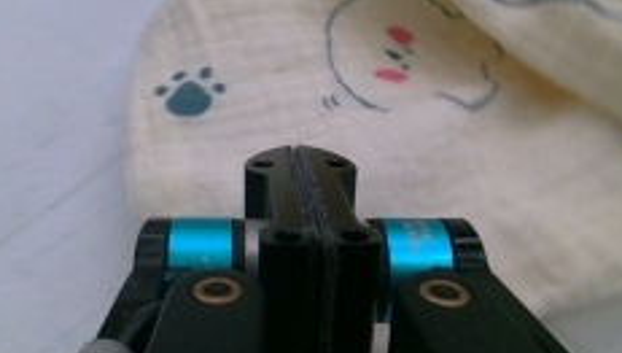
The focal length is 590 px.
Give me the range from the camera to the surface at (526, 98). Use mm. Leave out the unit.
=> 141
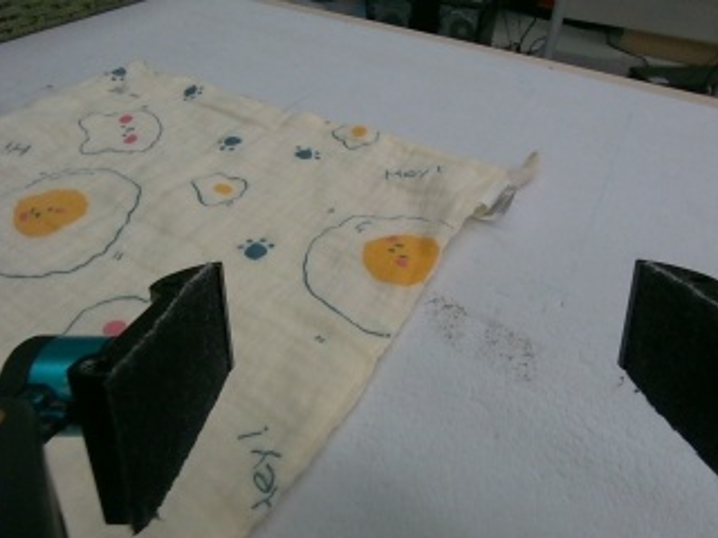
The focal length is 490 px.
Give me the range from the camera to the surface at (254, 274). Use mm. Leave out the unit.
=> 215
